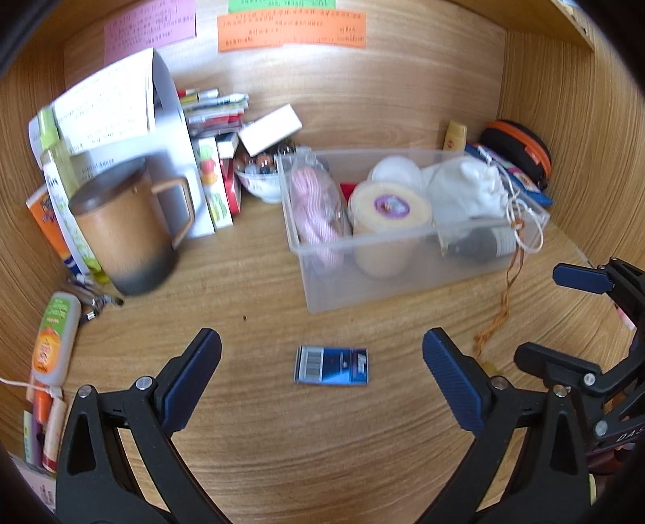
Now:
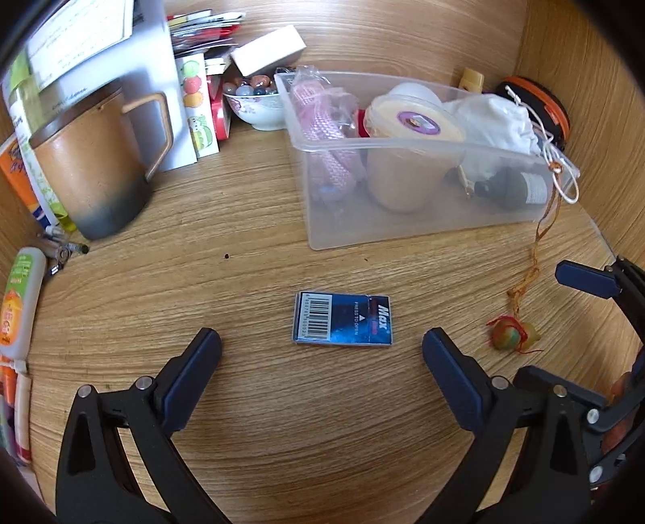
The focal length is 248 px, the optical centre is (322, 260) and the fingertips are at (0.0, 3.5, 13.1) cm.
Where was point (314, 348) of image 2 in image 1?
[310, 386]
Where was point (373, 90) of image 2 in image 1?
[360, 167]
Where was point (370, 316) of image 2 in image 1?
[351, 364]
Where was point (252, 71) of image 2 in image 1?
[257, 151]
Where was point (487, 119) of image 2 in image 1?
[460, 183]
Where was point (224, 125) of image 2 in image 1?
[236, 200]
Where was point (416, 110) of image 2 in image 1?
[391, 192]
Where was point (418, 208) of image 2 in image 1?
[397, 274]
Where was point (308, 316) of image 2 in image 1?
[306, 364]
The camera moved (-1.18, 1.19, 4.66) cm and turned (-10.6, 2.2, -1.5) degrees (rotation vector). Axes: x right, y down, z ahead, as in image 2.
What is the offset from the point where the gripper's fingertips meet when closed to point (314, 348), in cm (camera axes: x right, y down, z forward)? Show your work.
Match in image 1: (310, 386)
Lens distortion: too large to triangulate
Depth ≈ 11.5 cm
Right of the camera = (x - centre x) × depth / focal length = (314 - 322) × 11.5 / 248 = -0.4 cm
Down from the camera = (y - centre y) × depth / focal length = (348 - 260) × 11.5 / 248 = 4.1 cm
From the fingertips = (right, down, depth) - fingertips = (-0.4, 4.1, 11.5) - (0.0, 3.5, 13.1) = (-0.4, 0.6, -1.6) cm
Is that point where the fingertips would close? yes
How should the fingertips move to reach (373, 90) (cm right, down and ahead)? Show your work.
Match in image 1: (360, 167)
Lens distortion: too large to triangulate
Depth ≈ 20.2 cm
Right of the camera ≈ 5.1 cm
Down from the camera ≈ -17.1 cm
From the fingertips = (right, down, depth) - fingertips = (5.1, -17.1, 20.2) - (0.0, 3.5, 13.1) = (5.1, -20.6, 7.1) cm
Is that point where the fingertips would close? no
